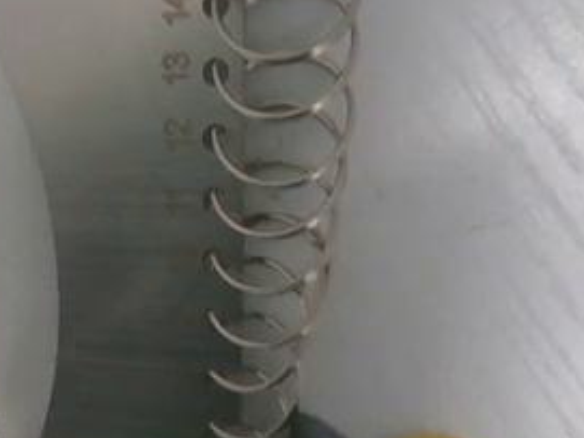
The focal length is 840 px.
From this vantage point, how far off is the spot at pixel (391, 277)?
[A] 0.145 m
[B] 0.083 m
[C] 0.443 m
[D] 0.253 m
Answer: [A] 0.145 m
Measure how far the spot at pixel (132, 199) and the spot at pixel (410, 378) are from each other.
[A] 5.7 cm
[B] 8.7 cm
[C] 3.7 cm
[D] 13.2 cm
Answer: [A] 5.7 cm
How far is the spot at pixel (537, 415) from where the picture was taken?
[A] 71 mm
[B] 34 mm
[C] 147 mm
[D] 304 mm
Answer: [C] 147 mm
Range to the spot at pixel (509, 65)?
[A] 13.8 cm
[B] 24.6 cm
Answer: [A] 13.8 cm
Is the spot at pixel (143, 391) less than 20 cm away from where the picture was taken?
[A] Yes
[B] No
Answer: [A] Yes
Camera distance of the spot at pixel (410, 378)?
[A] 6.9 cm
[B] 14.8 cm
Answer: [B] 14.8 cm
